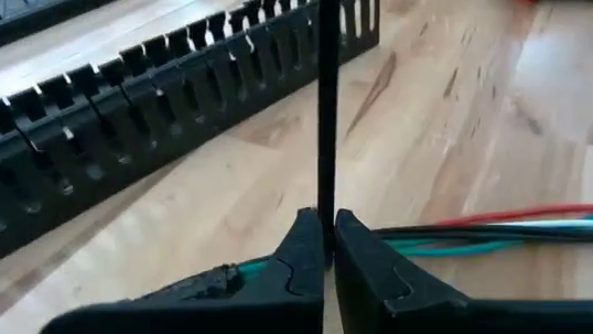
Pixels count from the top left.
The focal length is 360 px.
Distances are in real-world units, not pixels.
As the crow flies, the spot at pixel x=496, y=230 to the spot at pixel x=186, y=45 is 19.2 cm.
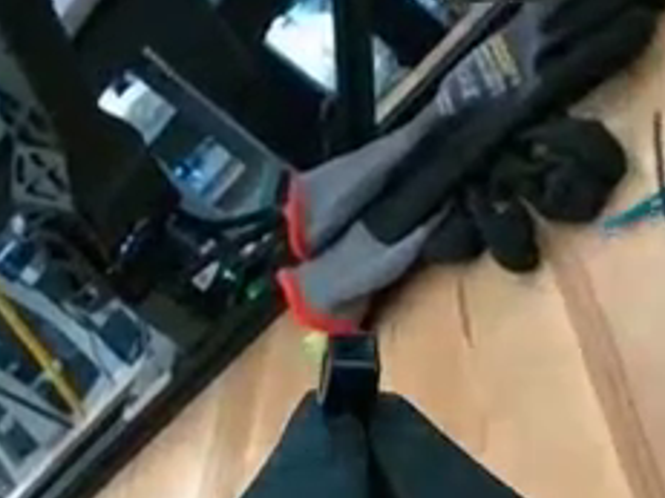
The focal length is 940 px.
As the crow flies, the spot at pixel x=467, y=413 to the spot at pixel x=292, y=490 is 25.1 cm.
